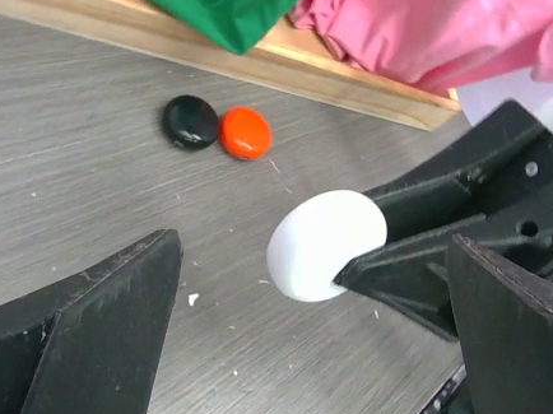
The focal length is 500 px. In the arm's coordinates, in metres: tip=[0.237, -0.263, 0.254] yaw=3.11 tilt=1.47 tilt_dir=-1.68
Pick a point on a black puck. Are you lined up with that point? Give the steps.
Black puck: at (189, 119)
Going straight down, the gripper lands at: (91, 375)
Gap right in the image ≈ 0.024 m
Gap up in the image ≈ 0.201 m
Image right, in the arm's axes = (cos(yaw), sin(yaw)) = (cos(3.11), sin(3.11)) = (-1.000, 0.032)
Image up, in the arm's axes = (-sin(yaw), cos(yaw)) = (-0.032, -1.000)
Move = gap right · image right + gap up · image up = 0.024 · (-1.000, 0.032) + 0.201 · (-0.032, -1.000) = (-0.030, -0.200) m
New position = tip + move = (0.237, -0.263) + (-0.030, -0.200) = (0.207, -0.463) m
Distance to move = √((-0.030)² + (-0.200)²) = 0.202 m
Lined up (within 0.02 m)? 0.202 ≥ 0.02, so no
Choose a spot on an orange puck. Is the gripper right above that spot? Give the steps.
Orange puck: at (246, 138)
Going straight down, the gripper lands at: (91, 375)
Gap right in the image ≈ 0.077 m
Gap up in the image ≈ 0.205 m
Image right, in the arm's axes = (cos(yaw), sin(yaw)) = (cos(3.11), sin(3.11)) = (-1.000, 0.032)
Image up, in the arm's axes = (-sin(yaw), cos(yaw)) = (-0.032, -1.000)
Move = gap right · image right + gap up · image up = 0.077 · (-1.000, 0.032) + 0.205 · (-0.032, -1.000) = (-0.084, -0.203) m
New position = tip + move = (0.237, -0.263) + (-0.084, -0.203) = (0.153, -0.466) m
Distance to move = √((-0.084)² + (-0.203)²) = 0.220 m
Lined up (within 0.02 m)? 0.220 ≥ 0.02, so no
